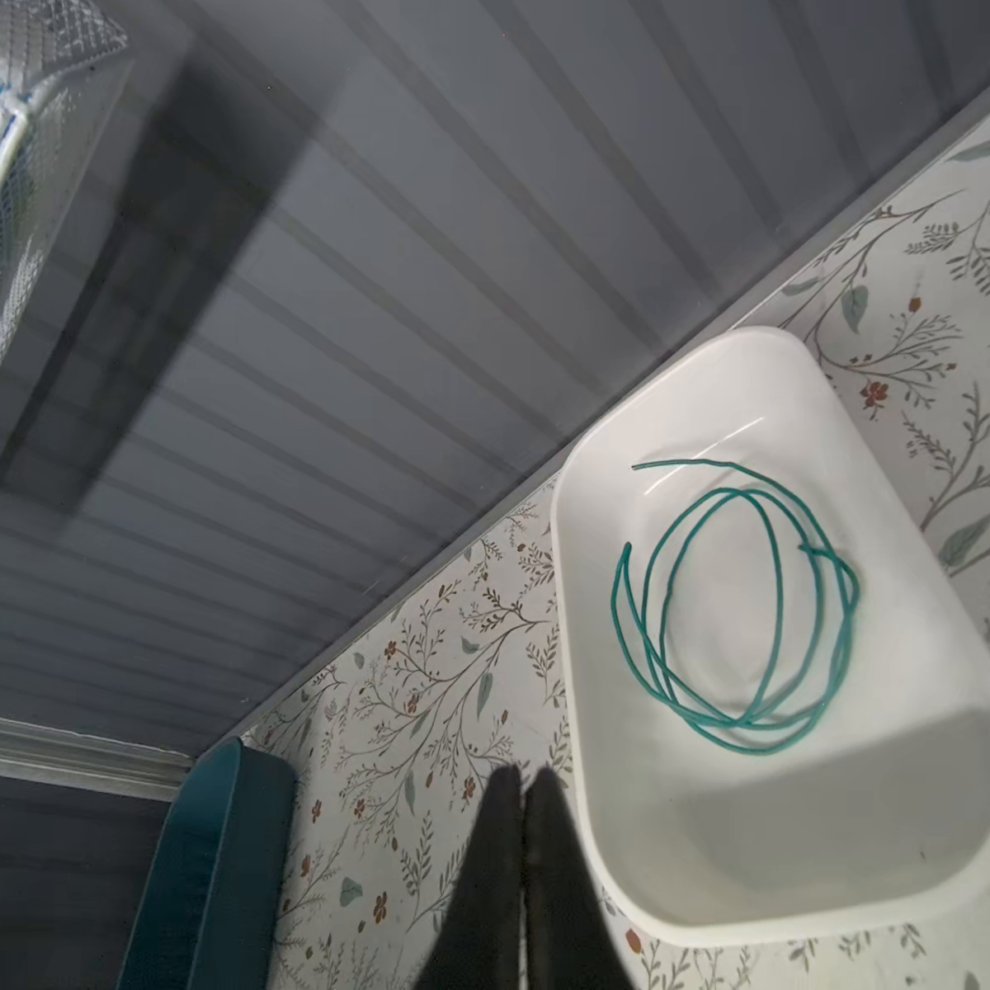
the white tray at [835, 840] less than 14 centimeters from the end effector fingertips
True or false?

False

